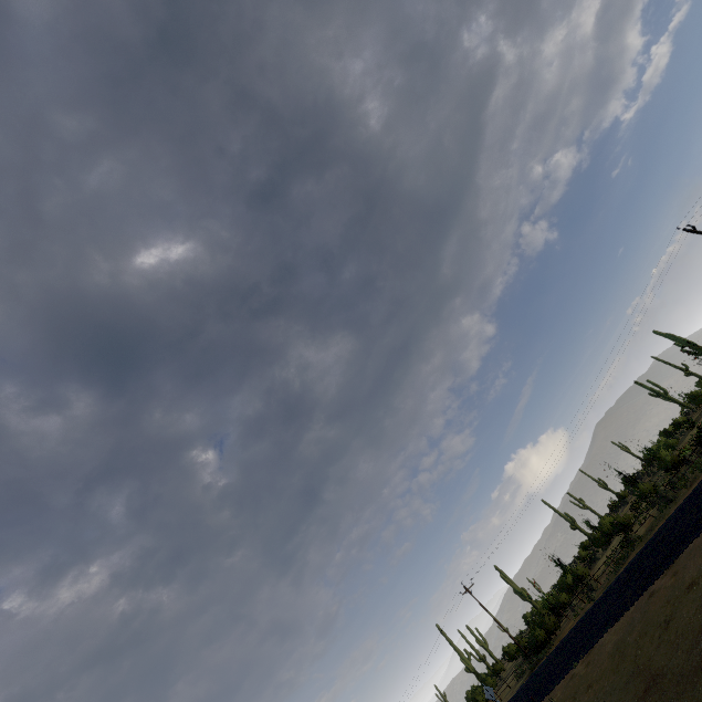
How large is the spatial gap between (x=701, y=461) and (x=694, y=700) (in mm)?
19810

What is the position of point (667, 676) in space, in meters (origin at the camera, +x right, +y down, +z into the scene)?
(9.39, 9.75, 10.60)

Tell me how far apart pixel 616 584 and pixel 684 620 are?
49.7 feet

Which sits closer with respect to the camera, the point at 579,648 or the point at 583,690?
the point at 583,690

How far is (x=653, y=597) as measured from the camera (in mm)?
15534

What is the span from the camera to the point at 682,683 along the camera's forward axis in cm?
968

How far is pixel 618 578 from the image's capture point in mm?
24190

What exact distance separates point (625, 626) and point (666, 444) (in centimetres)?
3605

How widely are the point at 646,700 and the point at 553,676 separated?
1591cm

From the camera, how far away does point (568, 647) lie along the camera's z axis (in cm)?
2400

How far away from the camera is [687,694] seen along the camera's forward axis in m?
9.17

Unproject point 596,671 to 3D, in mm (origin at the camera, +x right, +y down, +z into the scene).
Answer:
(11007, 14546, 16017)

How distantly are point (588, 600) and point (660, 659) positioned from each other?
21180mm

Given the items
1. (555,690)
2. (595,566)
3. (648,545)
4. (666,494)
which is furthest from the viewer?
(595,566)

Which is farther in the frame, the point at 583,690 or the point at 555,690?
the point at 555,690

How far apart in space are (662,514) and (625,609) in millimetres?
10789

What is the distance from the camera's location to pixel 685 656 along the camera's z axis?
1031 cm

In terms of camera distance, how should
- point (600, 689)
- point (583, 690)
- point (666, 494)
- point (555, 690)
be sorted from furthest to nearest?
point (666, 494) > point (555, 690) > point (583, 690) > point (600, 689)

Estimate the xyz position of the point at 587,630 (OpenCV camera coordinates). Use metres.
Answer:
(14.72, 17.62, 22.23)

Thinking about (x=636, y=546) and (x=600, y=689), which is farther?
(x=636, y=546)

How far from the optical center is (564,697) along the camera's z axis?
17.7 metres

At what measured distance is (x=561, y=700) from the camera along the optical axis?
58.5 feet

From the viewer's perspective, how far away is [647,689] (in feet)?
36.7
